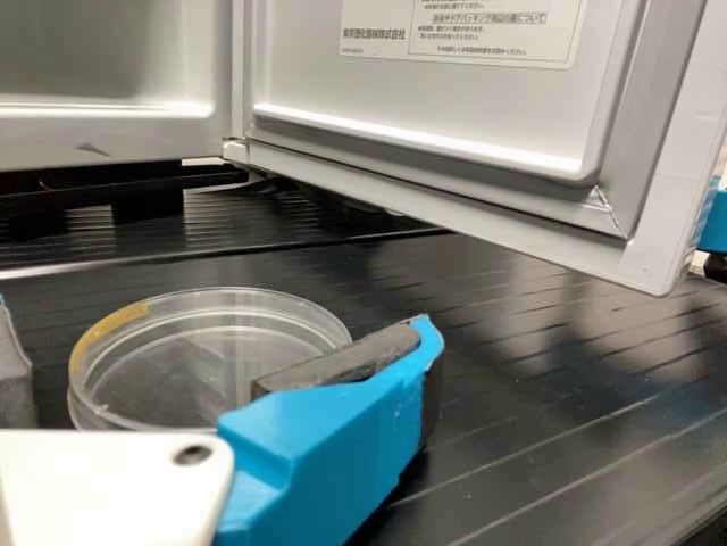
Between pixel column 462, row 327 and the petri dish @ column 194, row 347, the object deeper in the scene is pixel column 462, row 327.
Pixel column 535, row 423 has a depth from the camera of 188 mm.
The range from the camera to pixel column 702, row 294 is 332 mm.
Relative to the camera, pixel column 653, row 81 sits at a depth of 195 mm.
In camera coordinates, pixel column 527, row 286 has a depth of 316 mm.
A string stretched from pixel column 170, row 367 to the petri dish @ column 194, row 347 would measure 14 mm.
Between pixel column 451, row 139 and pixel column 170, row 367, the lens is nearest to pixel column 170, row 367.
